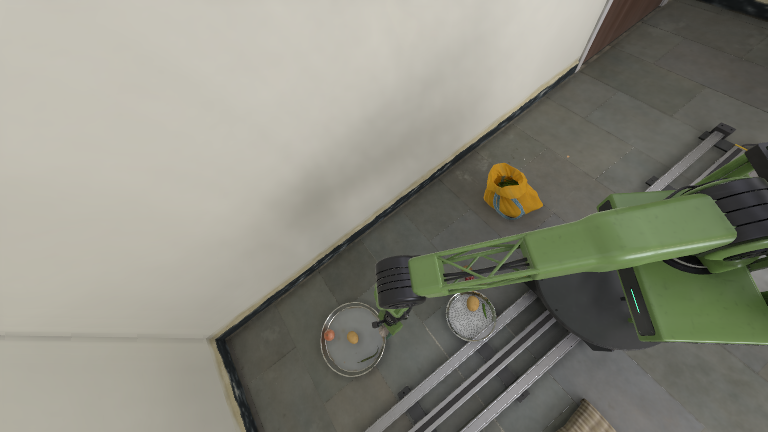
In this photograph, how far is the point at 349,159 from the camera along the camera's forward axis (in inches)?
43.96

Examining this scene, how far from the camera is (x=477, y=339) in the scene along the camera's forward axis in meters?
1.25

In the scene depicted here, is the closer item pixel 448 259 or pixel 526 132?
pixel 448 259

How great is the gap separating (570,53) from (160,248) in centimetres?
224.3

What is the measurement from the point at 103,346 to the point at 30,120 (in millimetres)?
869

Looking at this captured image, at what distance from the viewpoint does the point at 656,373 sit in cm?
111.0

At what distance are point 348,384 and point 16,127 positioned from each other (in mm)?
1372

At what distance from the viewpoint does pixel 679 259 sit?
62.1cm

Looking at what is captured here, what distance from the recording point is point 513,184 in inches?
60.22

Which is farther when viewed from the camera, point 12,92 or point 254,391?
point 254,391

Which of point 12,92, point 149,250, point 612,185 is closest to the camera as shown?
point 12,92

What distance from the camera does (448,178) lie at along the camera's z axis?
1.68 meters

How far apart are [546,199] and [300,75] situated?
1.38 metres

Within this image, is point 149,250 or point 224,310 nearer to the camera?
point 149,250

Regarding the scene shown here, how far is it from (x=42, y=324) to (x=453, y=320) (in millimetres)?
1481

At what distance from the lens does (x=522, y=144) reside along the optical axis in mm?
1670

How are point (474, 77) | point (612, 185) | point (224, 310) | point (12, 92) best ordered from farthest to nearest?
point (612, 185) > point (224, 310) > point (474, 77) > point (12, 92)

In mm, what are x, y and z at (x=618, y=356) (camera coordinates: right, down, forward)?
(998, 598, 1156)

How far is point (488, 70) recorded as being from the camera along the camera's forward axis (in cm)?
125.3

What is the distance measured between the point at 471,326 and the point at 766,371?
3.567 feet

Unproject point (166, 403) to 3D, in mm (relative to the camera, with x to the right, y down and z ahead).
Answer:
(-830, 716, 1038)

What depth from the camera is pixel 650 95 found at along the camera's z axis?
5.363 ft

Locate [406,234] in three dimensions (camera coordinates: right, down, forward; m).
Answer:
(0.131, 0.107, 1.578)
